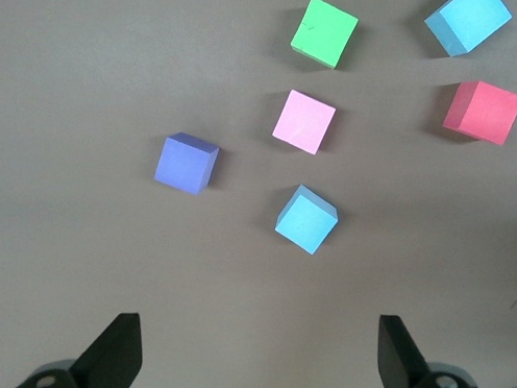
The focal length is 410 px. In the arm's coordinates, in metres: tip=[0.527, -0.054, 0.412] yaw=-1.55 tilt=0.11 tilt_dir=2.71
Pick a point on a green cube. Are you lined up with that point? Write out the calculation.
Green cube: pixel (326, 27)
Spot straight below the gripper: (292, 173)
Error right in the picture ≈ 0.047 m
Error up in the picture ≈ 0.183 m
Picture right, in the arm's axes = (cos(yaw), sin(yaw)) = (cos(-1.55), sin(-1.55)) = (0.021, -1.000)
Picture up, in the arm's axes = (-sin(yaw), cos(yaw)) = (1.000, 0.021)
Move = error right · picture right + error up · picture up = 0.047 · (0.021, -1.000) + 0.183 · (1.000, 0.021) = (0.184, -0.043) m
New position = tip + move = (0.527, -0.054) + (0.184, -0.043) = (0.711, -0.097) m
Length of the move = √(0.184² + (-0.043)²) = 0.189 m
Lined up (within 0.02 m)? 0.189 ≥ 0.02, so no
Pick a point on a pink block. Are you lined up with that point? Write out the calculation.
Pink block: pixel (484, 111)
Spot straight below the gripper: (292, 173)
Error right in the picture ≈ 0.237 m
Error up in the picture ≈ 0.082 m
Picture right, in the arm's axes = (cos(yaw), sin(yaw)) = (cos(-1.55), sin(-1.55)) = (0.021, -1.000)
Picture up, in the arm's axes = (-sin(yaw), cos(yaw)) = (1.000, 0.021)
Move = error right · picture right + error up · picture up = 0.237 · (0.021, -1.000) + 0.082 · (1.000, 0.021) = (0.087, -0.235) m
New position = tip + move = (0.527, -0.054) + (0.087, -0.235) = (0.614, -0.289) m
Length of the move = √(0.087² + (-0.235)²) = 0.251 m
Lined up (within 0.02 m)? 0.251 ≥ 0.02, so no
